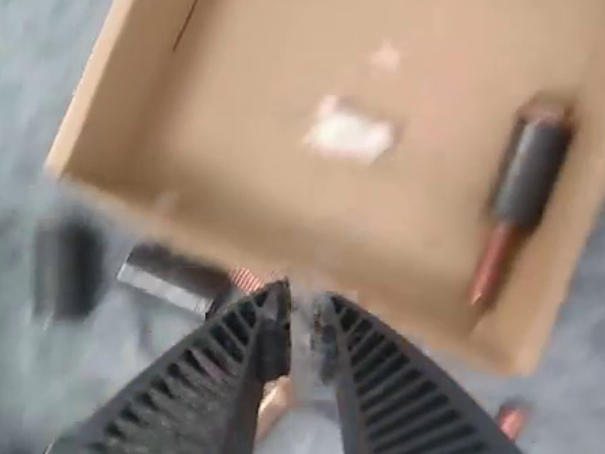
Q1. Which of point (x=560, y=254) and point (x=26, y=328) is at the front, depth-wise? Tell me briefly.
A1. Point (x=560, y=254), it seems.

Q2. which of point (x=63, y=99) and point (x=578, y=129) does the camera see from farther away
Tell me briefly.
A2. Point (x=63, y=99), by depth.

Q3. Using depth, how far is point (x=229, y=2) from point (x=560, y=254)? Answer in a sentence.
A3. I'd say 5.7 in.

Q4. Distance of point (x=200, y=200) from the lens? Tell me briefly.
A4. Depth: 8.8 in.

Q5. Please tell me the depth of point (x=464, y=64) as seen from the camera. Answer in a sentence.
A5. Its depth is about 8.4 in.

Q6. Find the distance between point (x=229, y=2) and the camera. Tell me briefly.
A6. 8.8 in.

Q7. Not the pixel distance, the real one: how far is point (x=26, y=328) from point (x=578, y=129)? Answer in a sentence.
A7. That's roughly 8.1 in.

